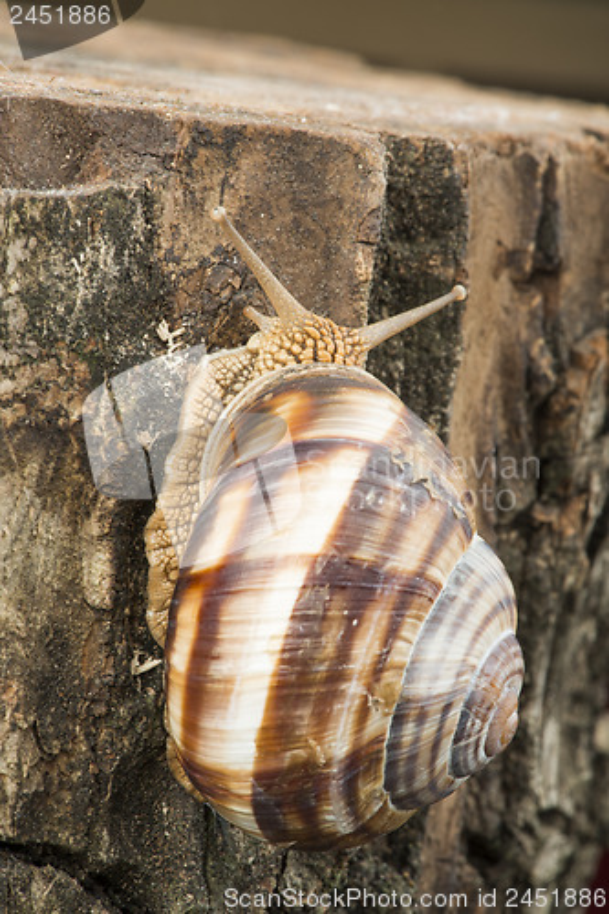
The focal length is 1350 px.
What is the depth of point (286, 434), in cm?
11.1
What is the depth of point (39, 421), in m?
0.121
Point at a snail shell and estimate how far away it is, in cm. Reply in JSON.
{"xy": [333, 616], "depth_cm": 10.6}
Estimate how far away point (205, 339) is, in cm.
12.5
